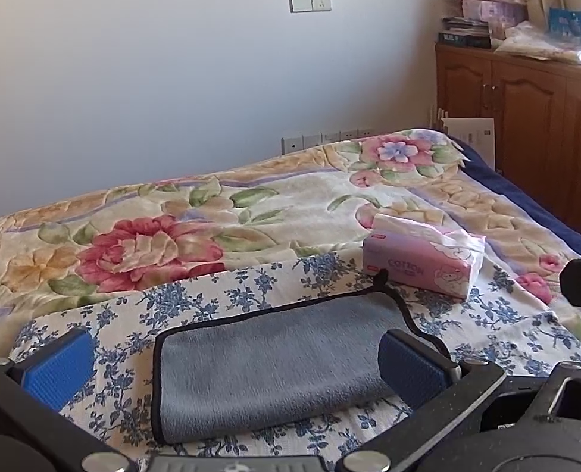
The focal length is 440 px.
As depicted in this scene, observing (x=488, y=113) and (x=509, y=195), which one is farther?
(x=488, y=113)

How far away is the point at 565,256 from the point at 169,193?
31.84 inches

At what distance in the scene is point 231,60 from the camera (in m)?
1.624

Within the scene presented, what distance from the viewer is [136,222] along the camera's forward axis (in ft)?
2.808

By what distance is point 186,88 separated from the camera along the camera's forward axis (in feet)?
5.310

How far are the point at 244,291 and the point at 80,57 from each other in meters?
1.339

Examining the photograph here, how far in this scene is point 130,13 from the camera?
1.432 meters

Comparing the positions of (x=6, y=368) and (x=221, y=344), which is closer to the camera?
(x=6, y=368)

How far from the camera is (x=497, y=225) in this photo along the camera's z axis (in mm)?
748

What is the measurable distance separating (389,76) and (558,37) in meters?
0.775

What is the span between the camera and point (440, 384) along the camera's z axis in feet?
0.336

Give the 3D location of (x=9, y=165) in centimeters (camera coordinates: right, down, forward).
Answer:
(-112.9, -28.8, 151.7)

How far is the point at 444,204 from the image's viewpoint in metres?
0.848

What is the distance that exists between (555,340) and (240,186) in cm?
71.0

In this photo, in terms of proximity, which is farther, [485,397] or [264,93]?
[264,93]

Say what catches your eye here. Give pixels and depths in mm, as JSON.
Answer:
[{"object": "blue-floral cloth", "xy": [235, 289], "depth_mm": 608}, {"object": "grey towel", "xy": [271, 366], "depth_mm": 453}]

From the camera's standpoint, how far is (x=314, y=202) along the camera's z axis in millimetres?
888

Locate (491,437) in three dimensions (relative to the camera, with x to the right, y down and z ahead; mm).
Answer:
(36, 35, 66)
